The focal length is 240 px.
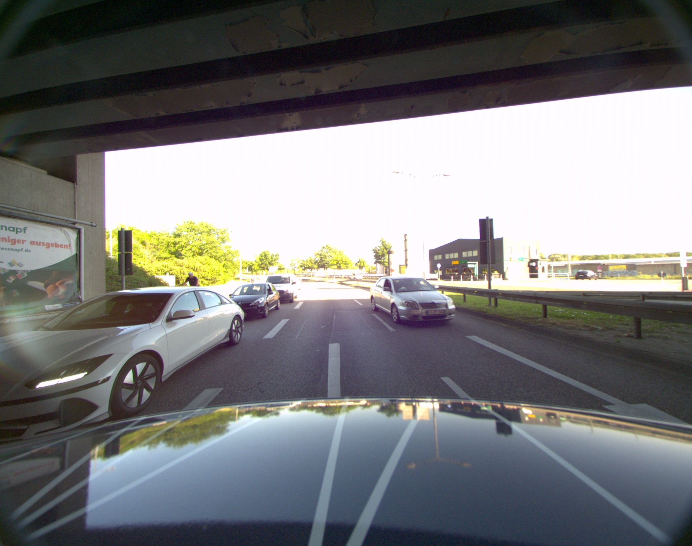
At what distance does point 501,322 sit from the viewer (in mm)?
7120

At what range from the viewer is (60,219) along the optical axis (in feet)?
23.5

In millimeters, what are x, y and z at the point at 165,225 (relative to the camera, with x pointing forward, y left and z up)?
(53904, 40448, 11120)

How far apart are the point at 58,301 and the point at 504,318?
13119mm

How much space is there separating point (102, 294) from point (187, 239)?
56754 mm

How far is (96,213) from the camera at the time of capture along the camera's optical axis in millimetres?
8199

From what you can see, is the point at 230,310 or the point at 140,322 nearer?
the point at 140,322

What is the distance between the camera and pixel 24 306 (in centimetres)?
627

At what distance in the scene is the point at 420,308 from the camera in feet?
24.2

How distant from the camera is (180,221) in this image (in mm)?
53809

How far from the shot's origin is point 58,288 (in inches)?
275

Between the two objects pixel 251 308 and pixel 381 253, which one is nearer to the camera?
pixel 251 308

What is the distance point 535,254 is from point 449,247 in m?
14.9

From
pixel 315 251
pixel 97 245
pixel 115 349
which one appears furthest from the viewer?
pixel 315 251

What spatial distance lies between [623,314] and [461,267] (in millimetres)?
48163

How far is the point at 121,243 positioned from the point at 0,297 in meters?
4.21

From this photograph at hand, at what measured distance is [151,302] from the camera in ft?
13.0

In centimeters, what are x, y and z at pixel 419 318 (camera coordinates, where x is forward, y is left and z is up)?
(734, -216, -129)

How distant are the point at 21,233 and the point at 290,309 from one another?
29.4 ft

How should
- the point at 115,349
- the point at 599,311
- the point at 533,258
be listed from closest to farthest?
the point at 115,349 → the point at 599,311 → the point at 533,258

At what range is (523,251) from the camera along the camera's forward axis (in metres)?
43.5

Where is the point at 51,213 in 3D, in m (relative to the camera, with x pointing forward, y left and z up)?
(6.96, 8.47, 1.77)

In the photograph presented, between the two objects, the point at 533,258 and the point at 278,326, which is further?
the point at 533,258
